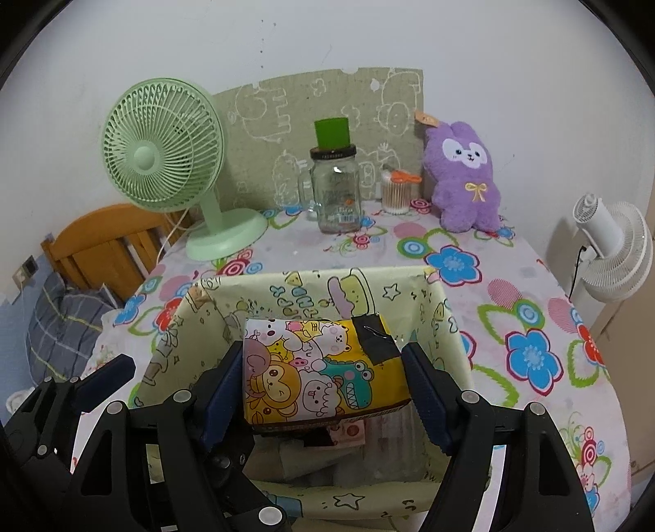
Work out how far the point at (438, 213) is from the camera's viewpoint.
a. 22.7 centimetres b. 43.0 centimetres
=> b
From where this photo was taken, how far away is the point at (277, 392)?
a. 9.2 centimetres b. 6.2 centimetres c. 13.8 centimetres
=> a
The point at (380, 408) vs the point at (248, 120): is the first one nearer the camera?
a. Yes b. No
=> a
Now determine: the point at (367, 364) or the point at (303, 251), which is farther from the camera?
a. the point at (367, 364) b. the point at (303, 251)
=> b
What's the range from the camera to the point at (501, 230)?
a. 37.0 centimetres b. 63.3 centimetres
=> a
